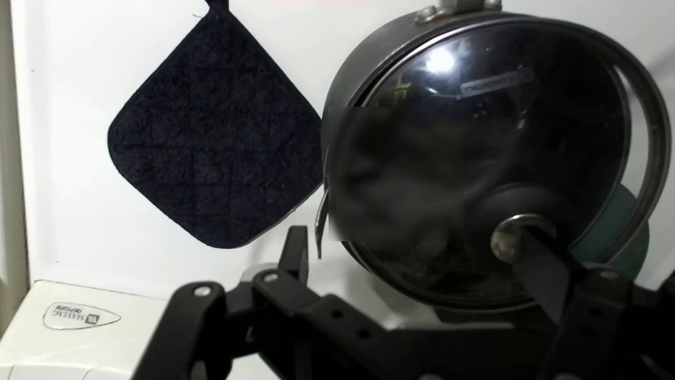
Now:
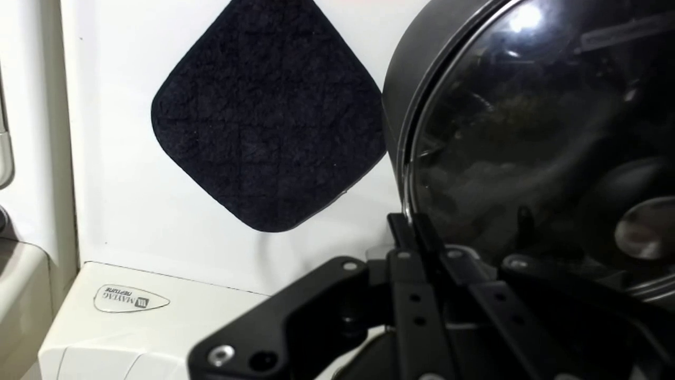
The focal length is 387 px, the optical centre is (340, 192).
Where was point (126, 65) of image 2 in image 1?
[82, 94]
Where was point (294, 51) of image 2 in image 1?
[242, 85]
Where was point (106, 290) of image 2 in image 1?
[56, 308]
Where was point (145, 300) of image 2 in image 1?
[96, 316]
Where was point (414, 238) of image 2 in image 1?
on the gripper
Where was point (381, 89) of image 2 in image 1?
[321, 119]
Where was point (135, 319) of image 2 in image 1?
[85, 335]
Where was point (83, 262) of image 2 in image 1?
[33, 280]
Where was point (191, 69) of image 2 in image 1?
[145, 99]
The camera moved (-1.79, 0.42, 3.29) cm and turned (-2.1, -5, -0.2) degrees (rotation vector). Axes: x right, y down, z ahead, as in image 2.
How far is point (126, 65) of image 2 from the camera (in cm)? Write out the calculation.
Match in image 1: (82, 94)
Lens distortion: small
With the camera's turn undone = (82, 94) rotated by (2.1, 5, 0.2) degrees = (126, 83)
Shift in y = 83 − 65 = 18 px
Pixels from centre = 83 − 192 = -109 px
Depth = (focal length × move down − pixels from centre × move ahead) ÷ shift = (387 × 0.42 − (-109) × 3.29) ÷ 18 = (162.54 − (-358.61)) ÷ 18 = 521.15 ÷ 18 = 29.0 cm
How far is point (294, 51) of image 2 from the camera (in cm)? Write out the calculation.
Match in image 1: (242, 85)
Lens distortion: small
With the camera's turn undone = (242, 85) rotated by (2.1, 5, 0.2) degrees = (277, 71)
Shift in y = 71 − 51 = 20 px
Pixels from centre = 71 − 192 = -121 px
Depth = (focal length × move down − pixels from centre × move ahead) ÷ shift = (387 × 0.42 − (-121) × 3.29) ÷ 20 = (162.54 − (-398.09)) ÷ 20 = 560.63 ÷ 20 = 28.0 cm
